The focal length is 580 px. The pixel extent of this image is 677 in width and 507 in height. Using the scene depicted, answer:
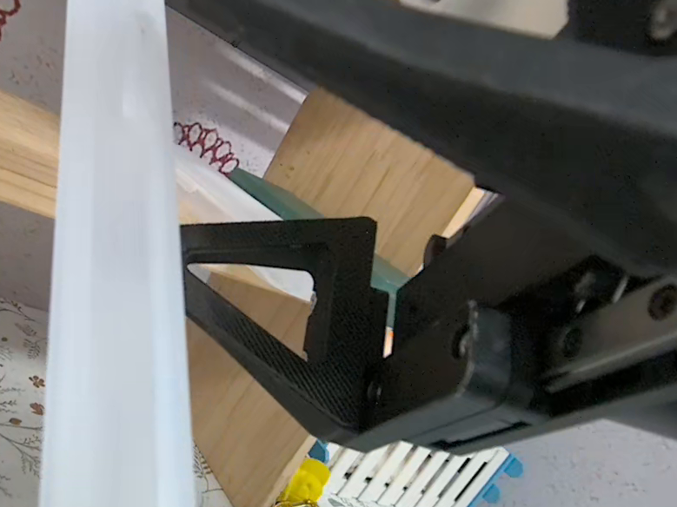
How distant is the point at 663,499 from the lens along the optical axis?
796 mm

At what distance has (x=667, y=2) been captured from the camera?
0.09 meters

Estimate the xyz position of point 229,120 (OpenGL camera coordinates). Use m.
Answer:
(-0.131, 0.147, -0.696)

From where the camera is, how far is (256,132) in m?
0.72

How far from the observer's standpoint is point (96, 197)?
8.1 cm

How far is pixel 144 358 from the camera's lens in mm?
74

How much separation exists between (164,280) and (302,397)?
0.300ft

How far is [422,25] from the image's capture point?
8.6 centimetres

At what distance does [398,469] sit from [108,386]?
616 mm

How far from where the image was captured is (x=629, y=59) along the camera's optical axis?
0.273 ft

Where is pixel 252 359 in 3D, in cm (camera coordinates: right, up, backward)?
(-2.4, -2.8, -16.3)

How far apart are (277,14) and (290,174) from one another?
0.48 m

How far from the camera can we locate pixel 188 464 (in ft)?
0.24

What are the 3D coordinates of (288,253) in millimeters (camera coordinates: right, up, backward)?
(-17, 0, -188)

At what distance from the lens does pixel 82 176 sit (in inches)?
3.23
